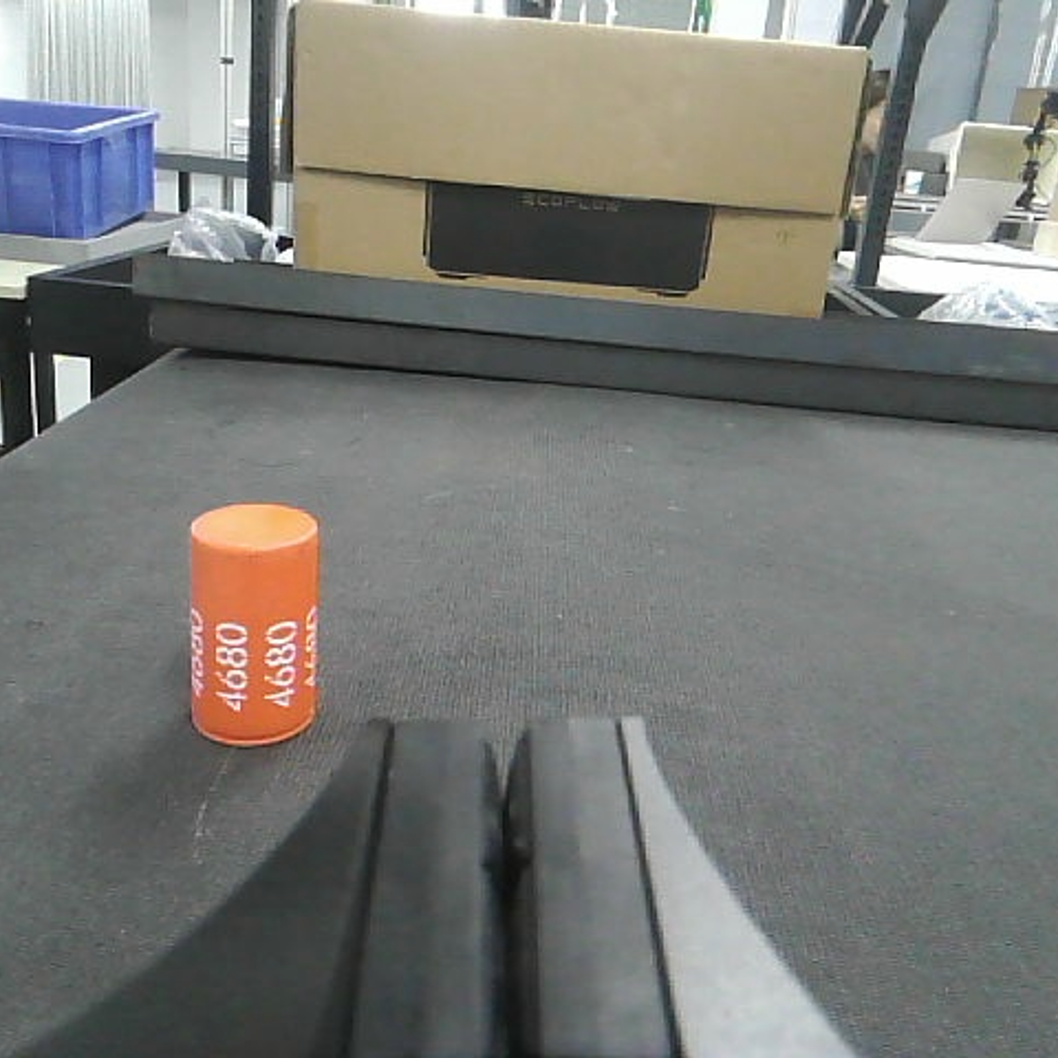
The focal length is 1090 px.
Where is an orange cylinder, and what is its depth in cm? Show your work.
Pixel: (254, 624)
Endpoints: (255, 503), (255, 746)
Span in the image = 746 - 503 = 243 px
Physical span ≈ 8.8 cm
Distance = focal length × physical span / span in the image = 1090 × 8.8 / 243 = 39.5 cm
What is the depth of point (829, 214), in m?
0.934
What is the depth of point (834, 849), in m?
0.373
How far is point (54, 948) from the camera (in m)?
0.305
